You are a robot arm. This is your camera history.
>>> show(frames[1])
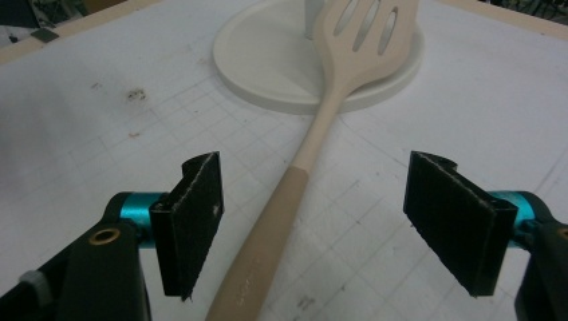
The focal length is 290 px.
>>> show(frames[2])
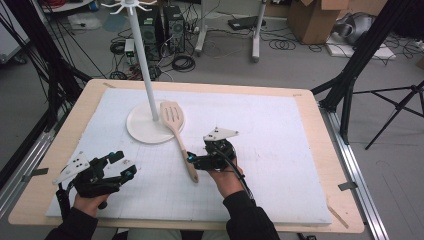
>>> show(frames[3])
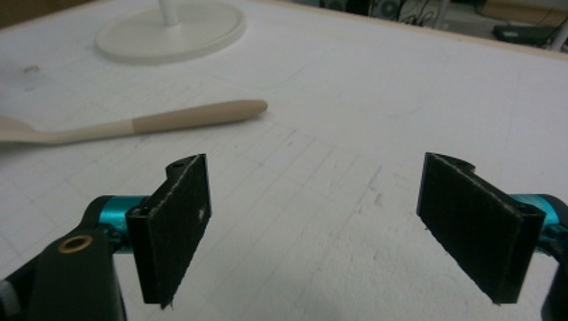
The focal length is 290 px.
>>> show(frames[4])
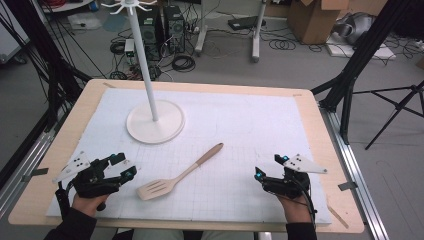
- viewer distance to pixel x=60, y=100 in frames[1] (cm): 28.1
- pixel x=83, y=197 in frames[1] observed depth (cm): 20.7
